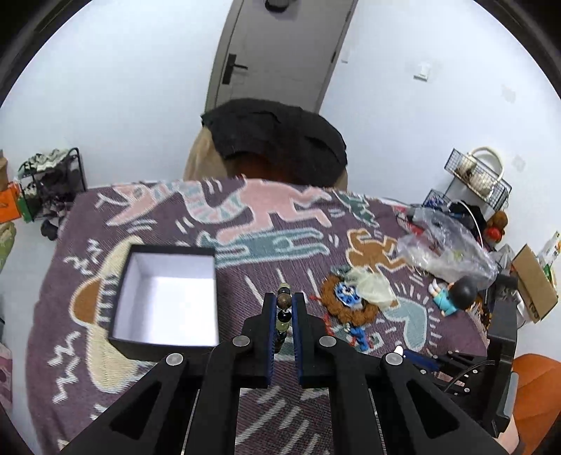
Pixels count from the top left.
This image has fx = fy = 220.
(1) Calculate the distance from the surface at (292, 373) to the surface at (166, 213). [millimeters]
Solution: 319 mm
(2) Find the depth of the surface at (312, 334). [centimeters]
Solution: 8.7 cm
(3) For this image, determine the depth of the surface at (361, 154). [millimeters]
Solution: 1204 mm
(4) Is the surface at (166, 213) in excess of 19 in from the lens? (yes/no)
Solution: no
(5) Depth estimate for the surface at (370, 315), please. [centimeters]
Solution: 25.4 cm
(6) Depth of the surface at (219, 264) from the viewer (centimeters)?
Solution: 29.4 cm
